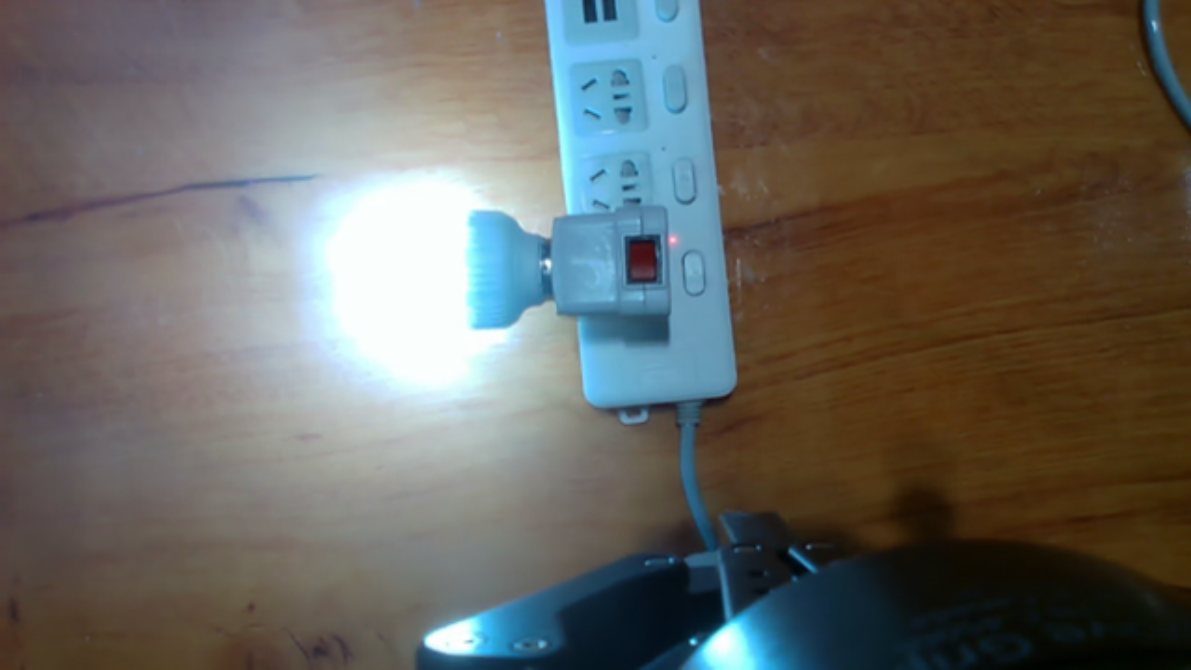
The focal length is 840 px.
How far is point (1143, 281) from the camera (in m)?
0.405
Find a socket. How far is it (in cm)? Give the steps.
Pixel: (605, 82)
Opposite edges: (605, 61), (611, 132)
Apparent size = √((611 − 605)² + (132 − 61)²) = 71 px
Physical size ≈ 3.2 cm
Distance from the camera = focal length × physical size ÷ apparent size = 840 × 3.2 ÷ 71 = 37.9 cm
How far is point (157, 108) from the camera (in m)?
0.423
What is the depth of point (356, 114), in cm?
42.0
